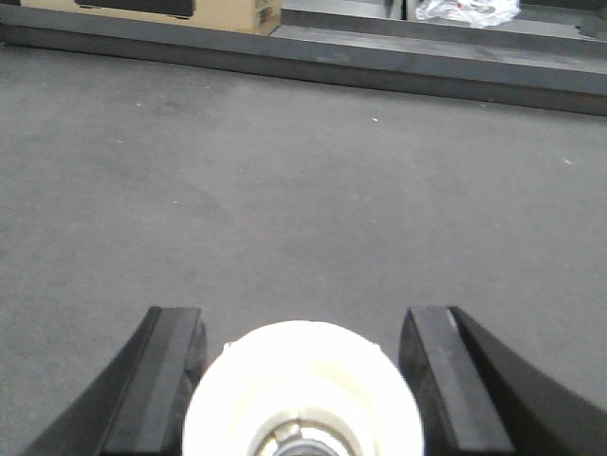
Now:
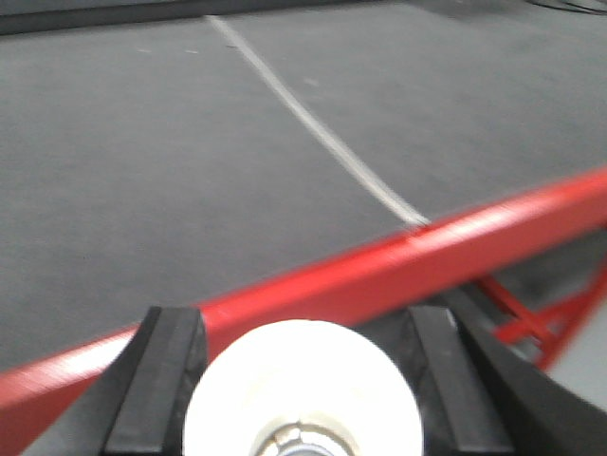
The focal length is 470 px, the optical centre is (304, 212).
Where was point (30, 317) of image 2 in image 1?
hidden
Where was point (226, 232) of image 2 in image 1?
[342, 294]
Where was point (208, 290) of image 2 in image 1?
hidden
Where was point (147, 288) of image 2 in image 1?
hidden
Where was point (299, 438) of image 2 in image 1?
moved
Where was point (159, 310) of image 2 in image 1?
on the gripper
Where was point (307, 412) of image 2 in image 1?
moved
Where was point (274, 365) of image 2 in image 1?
moved
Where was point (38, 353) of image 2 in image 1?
hidden
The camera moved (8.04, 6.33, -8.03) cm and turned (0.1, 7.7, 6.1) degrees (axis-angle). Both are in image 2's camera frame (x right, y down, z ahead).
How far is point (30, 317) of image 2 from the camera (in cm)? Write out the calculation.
Match in image 1: hidden, so can't triangulate
Estimated depth ≈ 47.9 cm
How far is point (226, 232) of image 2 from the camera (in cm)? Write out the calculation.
Match in image 1: (342, 294)
Lens distortion: small
With the camera's turn undone = (342, 294) rotated by (-0.1, -7.7, -6.1) degrees = (287, 293)
Disparity in x = 287 - 226 = 61 px
Pixels from centre = 287 - 304 = -17 px
Depth = (focal length · move right - pixels from centre · move ahead) / disparity = (470 · 8.04 - (-17) · (-8.03)) / 61 = (3778.8 - 136.51) / 61 = 3642.29 / 61 = 59.7 cm
